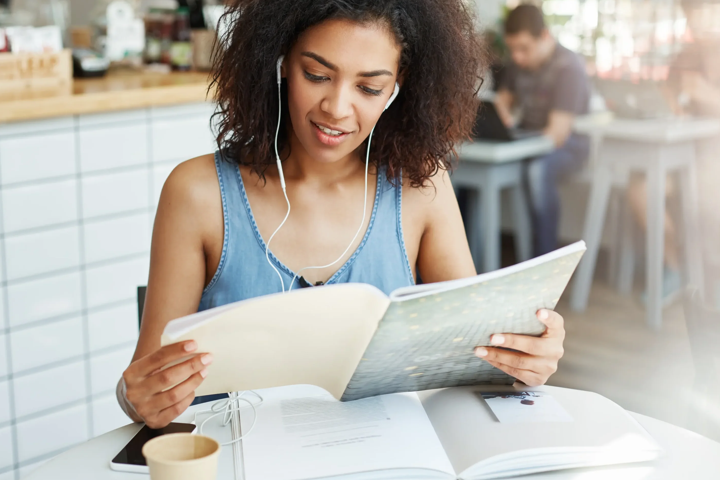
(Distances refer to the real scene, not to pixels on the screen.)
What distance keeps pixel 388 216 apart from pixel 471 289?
49cm

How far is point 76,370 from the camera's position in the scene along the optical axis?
201 centimetres

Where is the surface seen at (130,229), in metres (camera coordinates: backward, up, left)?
(-2.07, 0.03, 0.60)

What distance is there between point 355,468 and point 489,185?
267cm

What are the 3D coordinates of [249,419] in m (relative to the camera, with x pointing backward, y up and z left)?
(-0.94, -0.21, 0.13)

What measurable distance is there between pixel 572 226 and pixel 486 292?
3258 millimetres

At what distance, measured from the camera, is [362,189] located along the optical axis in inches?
52.0

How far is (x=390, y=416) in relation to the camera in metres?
0.94

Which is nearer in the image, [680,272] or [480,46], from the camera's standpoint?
[480,46]

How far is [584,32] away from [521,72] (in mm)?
331

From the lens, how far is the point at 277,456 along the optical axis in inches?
33.6

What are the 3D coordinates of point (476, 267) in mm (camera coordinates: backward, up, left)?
(-3598, -121, -522)

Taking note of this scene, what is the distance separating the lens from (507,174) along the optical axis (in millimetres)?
3492

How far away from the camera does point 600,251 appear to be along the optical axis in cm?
365

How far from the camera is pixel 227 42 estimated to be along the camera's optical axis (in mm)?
1234

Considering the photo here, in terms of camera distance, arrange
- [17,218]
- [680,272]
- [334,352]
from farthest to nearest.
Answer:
[680,272] > [17,218] > [334,352]

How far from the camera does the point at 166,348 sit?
84 centimetres

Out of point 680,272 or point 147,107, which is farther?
point 680,272

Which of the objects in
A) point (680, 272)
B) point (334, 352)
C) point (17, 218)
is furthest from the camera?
point (680, 272)

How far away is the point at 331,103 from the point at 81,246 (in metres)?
1.11

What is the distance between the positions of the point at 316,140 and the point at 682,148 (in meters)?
2.38

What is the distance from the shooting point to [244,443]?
0.88 metres
